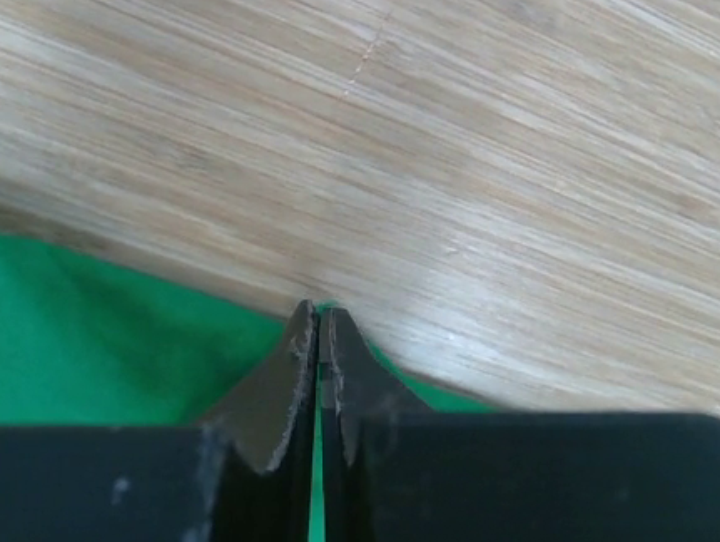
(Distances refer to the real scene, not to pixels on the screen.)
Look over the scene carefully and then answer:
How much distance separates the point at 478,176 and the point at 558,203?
0.02 metres

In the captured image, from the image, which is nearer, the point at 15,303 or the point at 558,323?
the point at 15,303

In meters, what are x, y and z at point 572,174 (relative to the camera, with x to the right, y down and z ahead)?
(0.054, -0.025, 0.169)

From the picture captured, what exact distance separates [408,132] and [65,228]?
84 mm

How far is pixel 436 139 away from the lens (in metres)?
0.16

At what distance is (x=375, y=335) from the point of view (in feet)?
0.56

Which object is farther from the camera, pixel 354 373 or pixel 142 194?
pixel 142 194

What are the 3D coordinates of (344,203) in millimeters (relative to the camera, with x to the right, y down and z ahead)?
(-4, -17, 160)

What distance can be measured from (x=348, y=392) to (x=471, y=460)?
0.06 metres

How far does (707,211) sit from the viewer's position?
7.06 inches

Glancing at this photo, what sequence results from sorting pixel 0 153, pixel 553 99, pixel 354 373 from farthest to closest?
pixel 553 99 → pixel 0 153 → pixel 354 373

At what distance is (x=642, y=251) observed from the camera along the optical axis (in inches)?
7.04

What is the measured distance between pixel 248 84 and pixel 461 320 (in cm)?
8.0

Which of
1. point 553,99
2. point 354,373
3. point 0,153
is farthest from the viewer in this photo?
point 553,99

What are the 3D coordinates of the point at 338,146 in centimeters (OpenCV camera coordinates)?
(-0.5, -3.0, 15.6)

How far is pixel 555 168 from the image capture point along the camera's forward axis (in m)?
0.17

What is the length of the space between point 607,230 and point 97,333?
13.1 cm

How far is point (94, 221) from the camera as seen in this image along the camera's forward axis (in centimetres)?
15.0

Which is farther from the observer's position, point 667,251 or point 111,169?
point 667,251

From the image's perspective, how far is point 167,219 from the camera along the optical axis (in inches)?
6.02

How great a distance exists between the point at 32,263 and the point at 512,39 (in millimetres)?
124

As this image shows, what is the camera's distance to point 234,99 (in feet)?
0.49

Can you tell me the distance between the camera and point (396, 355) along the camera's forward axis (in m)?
0.17
